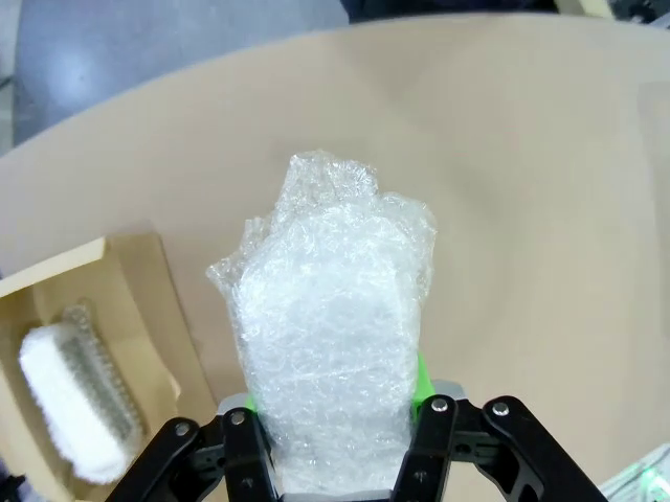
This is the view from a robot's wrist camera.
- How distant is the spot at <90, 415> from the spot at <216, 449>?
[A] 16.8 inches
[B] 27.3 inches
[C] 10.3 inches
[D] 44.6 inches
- C
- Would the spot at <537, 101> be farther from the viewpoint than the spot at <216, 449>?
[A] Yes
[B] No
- A
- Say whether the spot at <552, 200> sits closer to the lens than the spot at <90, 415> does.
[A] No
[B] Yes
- A
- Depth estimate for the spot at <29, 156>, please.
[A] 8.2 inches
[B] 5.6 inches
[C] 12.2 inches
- C
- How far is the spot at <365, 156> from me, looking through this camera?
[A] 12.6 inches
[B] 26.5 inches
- A
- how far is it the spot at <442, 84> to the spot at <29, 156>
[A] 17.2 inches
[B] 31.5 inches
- A
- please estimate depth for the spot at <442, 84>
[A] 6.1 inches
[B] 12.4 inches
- B
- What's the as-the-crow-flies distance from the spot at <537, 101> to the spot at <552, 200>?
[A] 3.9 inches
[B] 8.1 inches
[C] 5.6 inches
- A
